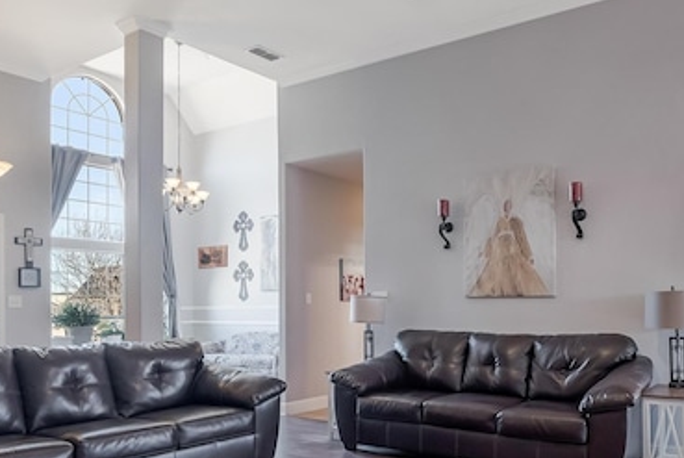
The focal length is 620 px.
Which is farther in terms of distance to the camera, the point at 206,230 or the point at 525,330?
the point at 206,230

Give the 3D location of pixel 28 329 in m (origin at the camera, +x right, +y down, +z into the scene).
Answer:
(-3.29, 1.09, 6.82)

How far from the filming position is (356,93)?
6.45 metres

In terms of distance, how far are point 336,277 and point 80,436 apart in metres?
4.18

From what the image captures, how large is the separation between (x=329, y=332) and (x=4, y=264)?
3434 mm

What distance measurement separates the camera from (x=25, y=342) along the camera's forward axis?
22.3ft

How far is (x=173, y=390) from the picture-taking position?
14.5ft

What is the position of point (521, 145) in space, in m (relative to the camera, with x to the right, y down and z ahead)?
(1.54, -0.70, 5.22)

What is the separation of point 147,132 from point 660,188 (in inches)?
166

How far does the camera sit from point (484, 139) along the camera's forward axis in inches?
215

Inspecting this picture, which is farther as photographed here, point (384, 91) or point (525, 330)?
point (384, 91)

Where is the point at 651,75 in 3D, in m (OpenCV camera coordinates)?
(2.33, -1.15, 4.57)

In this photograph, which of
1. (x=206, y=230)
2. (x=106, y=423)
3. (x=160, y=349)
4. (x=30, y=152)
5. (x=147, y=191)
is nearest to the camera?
(x=106, y=423)

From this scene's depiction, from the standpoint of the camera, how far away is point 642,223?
14.7 feet

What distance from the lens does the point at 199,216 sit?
33.5 feet

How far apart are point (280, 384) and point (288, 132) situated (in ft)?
11.1

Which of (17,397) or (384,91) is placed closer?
(17,397)

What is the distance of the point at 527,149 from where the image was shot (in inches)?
204

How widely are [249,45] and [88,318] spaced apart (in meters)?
3.86

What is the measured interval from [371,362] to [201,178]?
6017 millimetres

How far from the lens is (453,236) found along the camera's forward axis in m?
5.58

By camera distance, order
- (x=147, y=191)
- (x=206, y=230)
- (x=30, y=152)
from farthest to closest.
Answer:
(x=206, y=230) > (x=30, y=152) > (x=147, y=191)

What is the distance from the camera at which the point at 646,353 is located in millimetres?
4407
